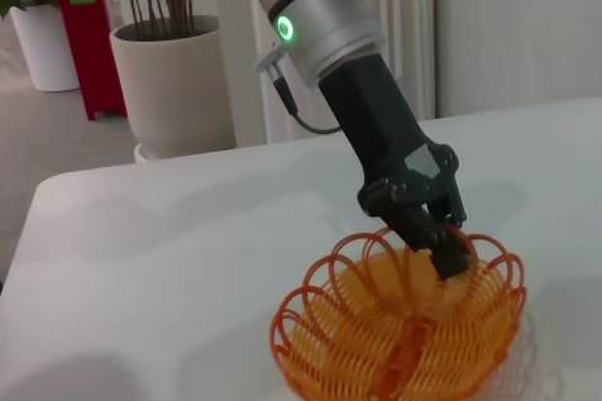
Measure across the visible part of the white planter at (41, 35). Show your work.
Physical size ~ 35.6 cm
Edge pixels: (34, 6), (55, 90)
Apparent size = sqrt((55 - 34)**2 + (90 - 6)**2) = 87 px
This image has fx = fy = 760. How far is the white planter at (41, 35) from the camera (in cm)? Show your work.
Distance from the camera = focal length * physical size / apparent size = 760 * 35.6 / 87 = 311.0 cm
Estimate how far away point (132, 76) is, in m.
2.216
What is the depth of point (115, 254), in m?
0.592
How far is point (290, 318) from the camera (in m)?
0.478
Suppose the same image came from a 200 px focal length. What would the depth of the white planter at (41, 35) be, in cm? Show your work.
Distance from the camera = focal length * physical size / apparent size = 200 * 35.6 / 87 = 81.8 cm
